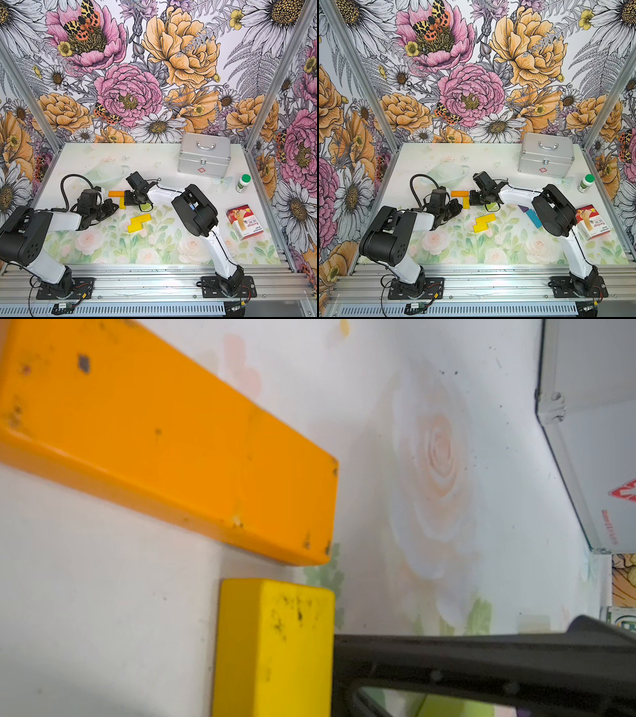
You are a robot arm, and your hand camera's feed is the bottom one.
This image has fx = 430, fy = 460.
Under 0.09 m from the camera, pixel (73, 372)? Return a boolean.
True

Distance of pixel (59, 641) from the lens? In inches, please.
Approximately 2.7 in

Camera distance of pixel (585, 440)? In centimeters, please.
Approximately 39.7 cm

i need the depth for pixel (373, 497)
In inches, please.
Approximately 6.7 in

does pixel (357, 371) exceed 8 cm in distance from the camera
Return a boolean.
True

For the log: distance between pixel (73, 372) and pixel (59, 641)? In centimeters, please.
Approximately 4.4 cm

